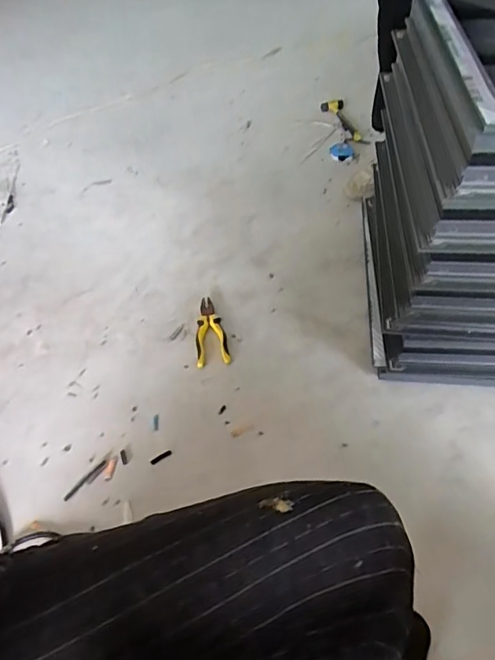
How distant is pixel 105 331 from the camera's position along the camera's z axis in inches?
44.74

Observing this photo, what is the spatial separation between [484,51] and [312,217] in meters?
0.568

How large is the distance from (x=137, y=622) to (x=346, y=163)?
1.437m

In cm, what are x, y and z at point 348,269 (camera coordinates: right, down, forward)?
(24.2, -14.4, 121.0)

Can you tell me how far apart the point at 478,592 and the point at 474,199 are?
572 mm

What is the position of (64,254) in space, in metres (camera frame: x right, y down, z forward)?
(-0.466, -0.193, 1.281)

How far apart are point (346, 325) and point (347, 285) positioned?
0.367ft

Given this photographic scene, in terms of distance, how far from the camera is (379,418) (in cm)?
95.8

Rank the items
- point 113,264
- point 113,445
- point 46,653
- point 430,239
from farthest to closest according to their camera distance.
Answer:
1. point 113,264
2. point 113,445
3. point 430,239
4. point 46,653

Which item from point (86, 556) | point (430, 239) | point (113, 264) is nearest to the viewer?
point (86, 556)

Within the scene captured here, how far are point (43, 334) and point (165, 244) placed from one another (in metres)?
0.374

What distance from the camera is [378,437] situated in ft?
3.048

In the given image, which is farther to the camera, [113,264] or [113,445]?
[113,264]

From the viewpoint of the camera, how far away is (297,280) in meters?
1.220

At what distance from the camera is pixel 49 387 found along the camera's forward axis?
104.1 centimetres

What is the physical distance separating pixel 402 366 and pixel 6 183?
1.246 meters

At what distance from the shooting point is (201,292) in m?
1.186

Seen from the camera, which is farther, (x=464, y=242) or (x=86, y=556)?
(x=464, y=242)

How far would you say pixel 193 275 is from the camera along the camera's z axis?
1.213 meters

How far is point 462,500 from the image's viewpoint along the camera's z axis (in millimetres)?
840

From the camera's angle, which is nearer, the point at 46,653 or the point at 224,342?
the point at 46,653

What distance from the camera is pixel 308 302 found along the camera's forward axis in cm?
117.2

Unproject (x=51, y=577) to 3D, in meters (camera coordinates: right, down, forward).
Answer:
(-0.127, 0.161, 0.327)
